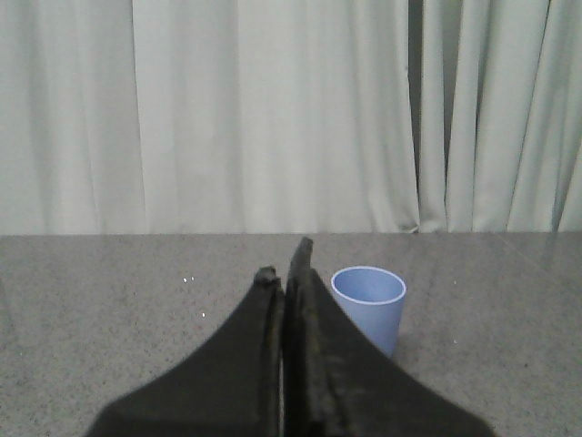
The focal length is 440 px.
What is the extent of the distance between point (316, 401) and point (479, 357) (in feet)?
1.762

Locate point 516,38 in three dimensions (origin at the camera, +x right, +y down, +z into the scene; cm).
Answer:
(38.8, -27.5, 77.5)

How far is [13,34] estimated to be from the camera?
731 millimetres

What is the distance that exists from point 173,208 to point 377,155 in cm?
39.8

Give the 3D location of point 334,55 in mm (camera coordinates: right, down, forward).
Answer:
(73, -243, 766)

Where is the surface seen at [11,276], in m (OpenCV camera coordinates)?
(-0.437, 0.121, 0.700)

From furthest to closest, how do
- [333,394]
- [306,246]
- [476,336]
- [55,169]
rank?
1. [55,169]
2. [476,336]
3. [306,246]
4. [333,394]

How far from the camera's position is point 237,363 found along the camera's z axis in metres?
0.072

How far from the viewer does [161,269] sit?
723 millimetres

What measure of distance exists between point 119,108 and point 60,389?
46.5cm

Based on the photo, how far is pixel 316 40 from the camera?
75.9cm

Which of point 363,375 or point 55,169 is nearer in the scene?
point 363,375

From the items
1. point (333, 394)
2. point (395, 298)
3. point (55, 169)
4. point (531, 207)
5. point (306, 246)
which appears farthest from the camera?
point (531, 207)

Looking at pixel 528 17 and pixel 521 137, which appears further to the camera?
pixel 521 137

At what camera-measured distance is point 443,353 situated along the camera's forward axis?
53.6cm

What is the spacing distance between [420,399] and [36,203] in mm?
911

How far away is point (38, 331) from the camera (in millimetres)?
567

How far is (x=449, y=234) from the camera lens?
2.894 feet

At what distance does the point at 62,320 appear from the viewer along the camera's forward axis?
593mm

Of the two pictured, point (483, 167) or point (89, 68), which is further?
point (483, 167)

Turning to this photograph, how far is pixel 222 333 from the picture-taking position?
0.084m

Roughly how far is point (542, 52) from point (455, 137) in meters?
0.202

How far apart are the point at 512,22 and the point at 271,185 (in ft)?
1.655
